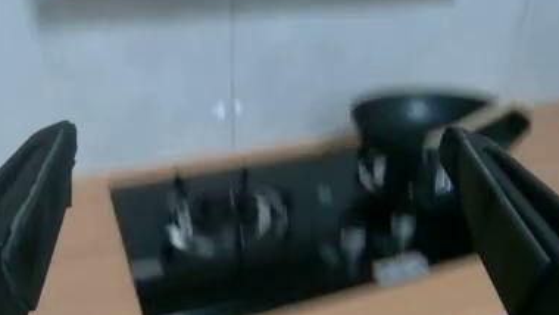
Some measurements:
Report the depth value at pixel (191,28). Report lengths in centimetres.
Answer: 96.1
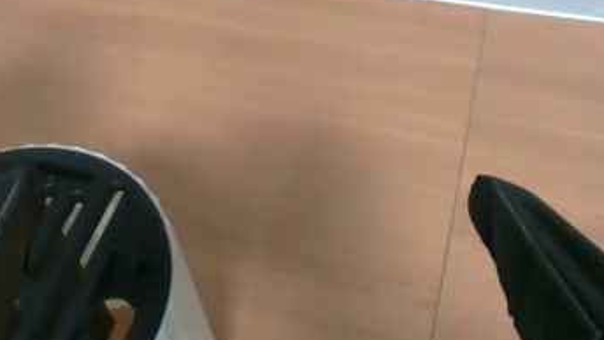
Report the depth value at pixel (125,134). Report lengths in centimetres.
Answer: 56.3
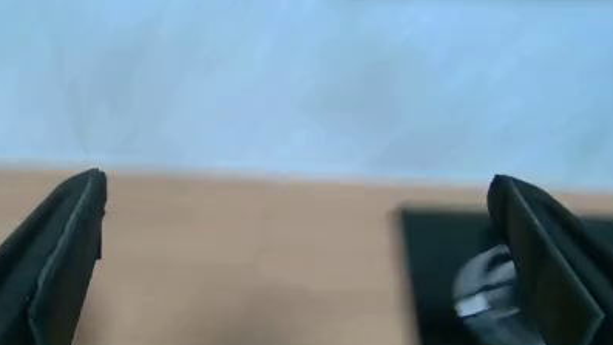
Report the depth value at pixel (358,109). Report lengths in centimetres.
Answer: 81.4
